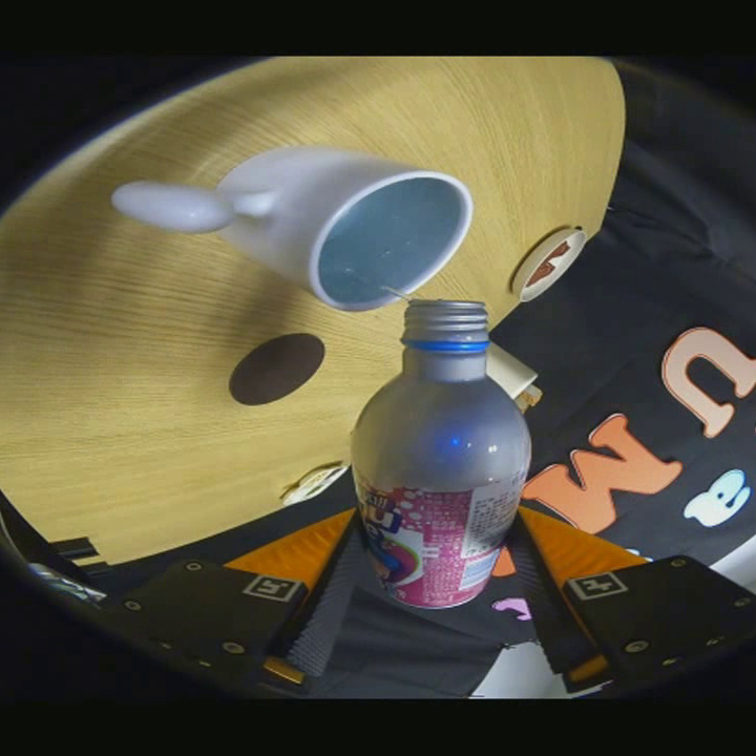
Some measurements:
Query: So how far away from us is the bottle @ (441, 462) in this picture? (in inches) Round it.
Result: 4 inches.
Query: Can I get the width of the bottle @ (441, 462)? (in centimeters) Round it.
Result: I'd estimate 6 centimeters.
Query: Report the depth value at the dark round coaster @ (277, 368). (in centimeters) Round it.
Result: Roughly 29 centimeters.
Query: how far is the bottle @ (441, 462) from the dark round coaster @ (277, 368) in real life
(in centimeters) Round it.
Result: Roughly 24 centimeters in a straight line.
